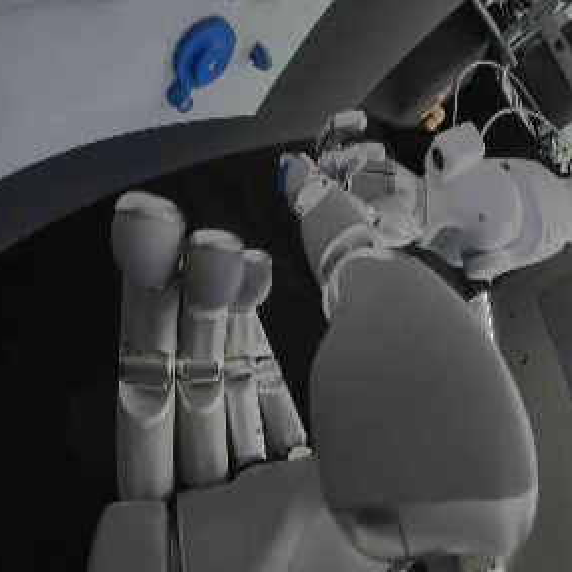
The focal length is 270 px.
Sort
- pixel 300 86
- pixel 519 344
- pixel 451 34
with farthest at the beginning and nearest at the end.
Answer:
pixel 519 344
pixel 451 34
pixel 300 86

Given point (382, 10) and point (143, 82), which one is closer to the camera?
point (143, 82)

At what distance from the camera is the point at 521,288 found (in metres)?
2.073

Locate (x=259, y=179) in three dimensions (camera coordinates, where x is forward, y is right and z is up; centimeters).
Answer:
(101.3, -10.6, 32.9)

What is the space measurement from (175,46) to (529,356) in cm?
255.1

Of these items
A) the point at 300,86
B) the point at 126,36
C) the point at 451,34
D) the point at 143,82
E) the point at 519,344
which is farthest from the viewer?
the point at 519,344

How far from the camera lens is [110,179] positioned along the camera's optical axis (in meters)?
0.260

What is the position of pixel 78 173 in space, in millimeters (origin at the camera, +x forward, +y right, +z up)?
(214, -205, 89)

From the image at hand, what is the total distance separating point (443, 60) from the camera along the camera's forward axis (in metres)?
0.934

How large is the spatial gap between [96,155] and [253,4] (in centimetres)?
18.4

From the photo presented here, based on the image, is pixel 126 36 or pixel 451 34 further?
pixel 451 34

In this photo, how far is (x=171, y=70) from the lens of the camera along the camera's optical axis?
0.660 feet

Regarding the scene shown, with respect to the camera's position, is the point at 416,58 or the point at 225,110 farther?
the point at 416,58

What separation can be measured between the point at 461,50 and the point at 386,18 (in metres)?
0.955

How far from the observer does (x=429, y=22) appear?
0.445 m

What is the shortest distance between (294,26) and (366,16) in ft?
0.503

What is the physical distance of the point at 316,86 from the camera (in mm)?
434

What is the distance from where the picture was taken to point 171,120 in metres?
0.257

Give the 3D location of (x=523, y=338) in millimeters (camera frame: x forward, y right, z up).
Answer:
(1733, 2045, -348)

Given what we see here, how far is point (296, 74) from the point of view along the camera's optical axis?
0.360 metres

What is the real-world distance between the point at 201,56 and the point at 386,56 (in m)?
0.494

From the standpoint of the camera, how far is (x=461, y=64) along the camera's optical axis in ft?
2.990

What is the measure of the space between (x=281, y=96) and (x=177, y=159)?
0.178m
